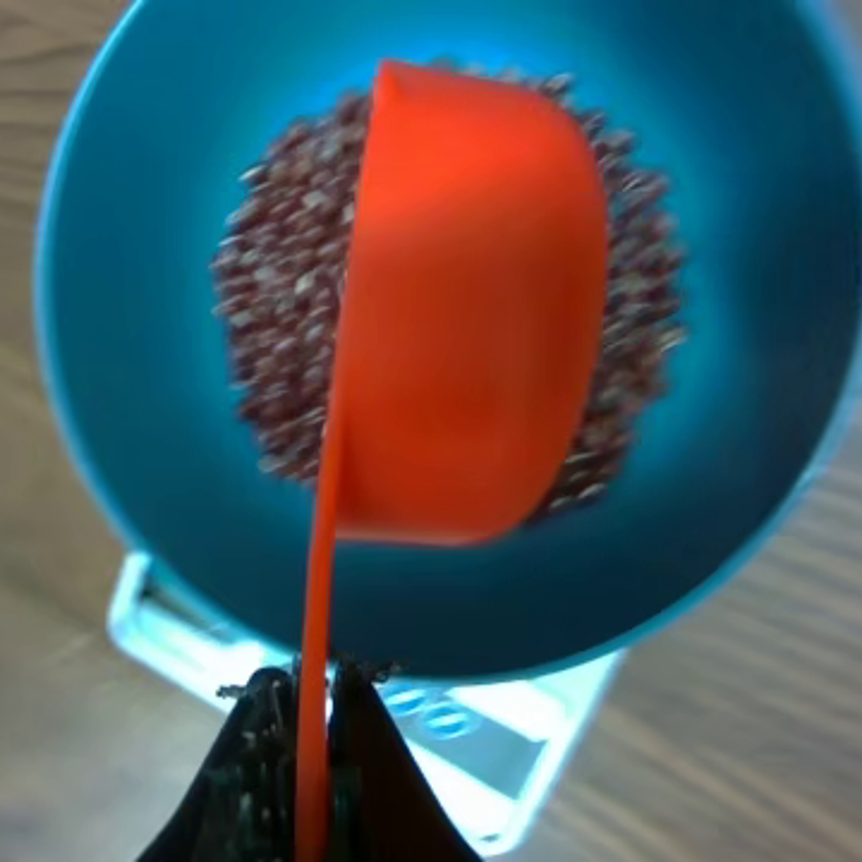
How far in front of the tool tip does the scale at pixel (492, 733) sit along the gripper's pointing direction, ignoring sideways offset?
10.1 cm
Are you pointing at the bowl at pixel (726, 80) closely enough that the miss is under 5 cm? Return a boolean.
false
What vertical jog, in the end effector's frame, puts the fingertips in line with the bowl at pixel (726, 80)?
7.0 cm up
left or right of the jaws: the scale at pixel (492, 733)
right
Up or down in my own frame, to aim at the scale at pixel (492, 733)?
down
